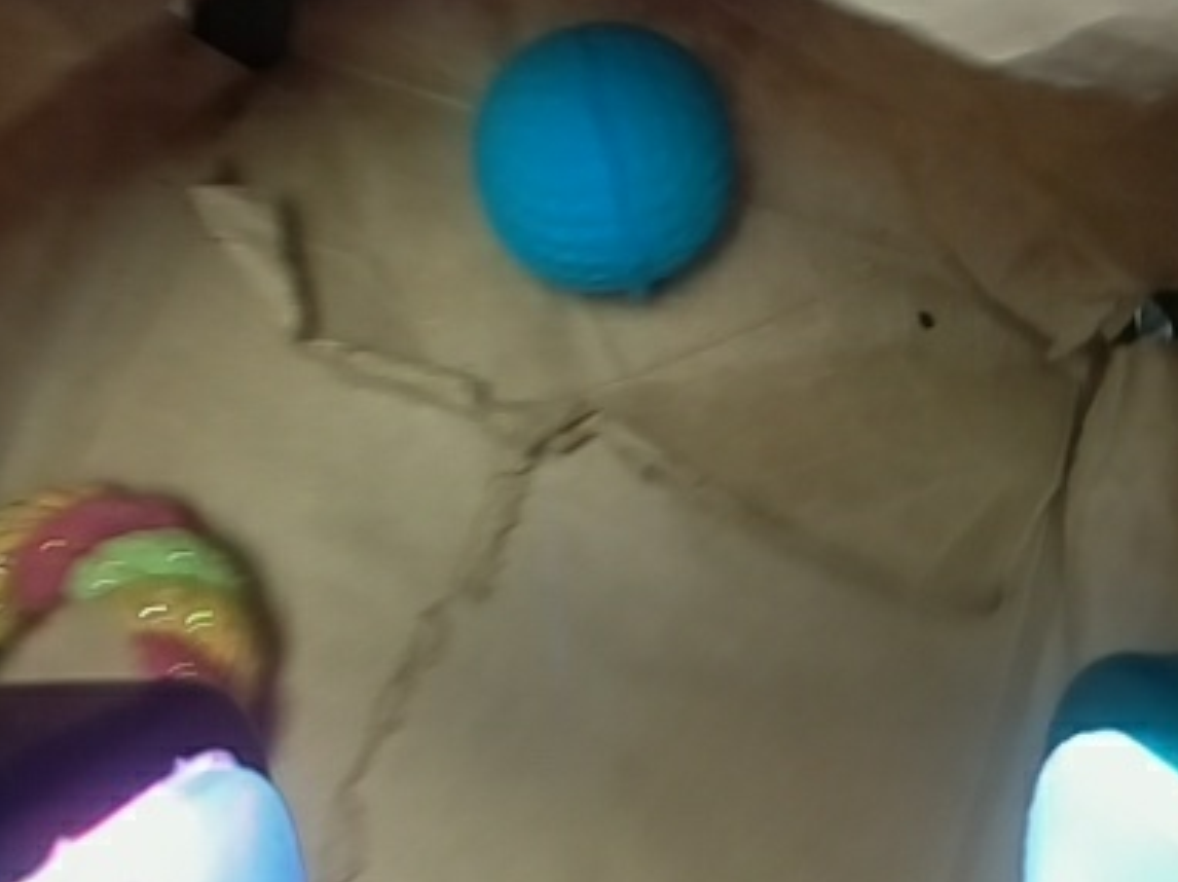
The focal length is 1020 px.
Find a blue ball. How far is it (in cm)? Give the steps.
Position in the image: (602, 155)
Opposite edges: (604, 23), (604, 294)
Size in pixels = 294 - 23 = 271 px
Physical size ≈ 3.9 cm
Distance from the camera = focal length * physical size / size in pixels = 1020 * 3.9 / 271 = 14.7 cm
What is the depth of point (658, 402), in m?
0.165
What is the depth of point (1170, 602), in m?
0.153
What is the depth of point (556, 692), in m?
0.156
